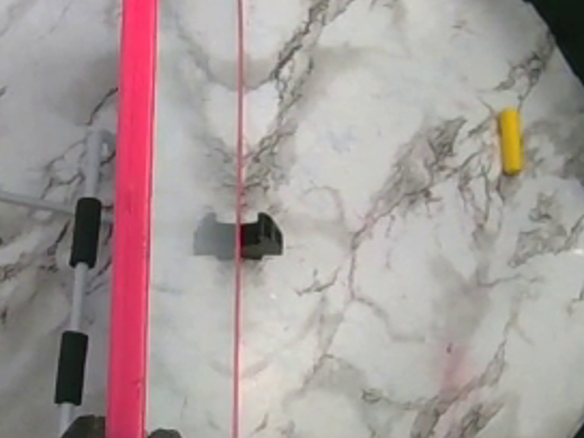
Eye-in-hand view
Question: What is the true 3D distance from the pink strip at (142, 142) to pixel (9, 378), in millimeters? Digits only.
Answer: 274

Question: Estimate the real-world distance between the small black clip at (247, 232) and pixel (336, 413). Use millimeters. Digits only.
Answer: 116

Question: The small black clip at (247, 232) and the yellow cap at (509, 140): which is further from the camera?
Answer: yellow cap

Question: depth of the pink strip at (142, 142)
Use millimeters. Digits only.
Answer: 138

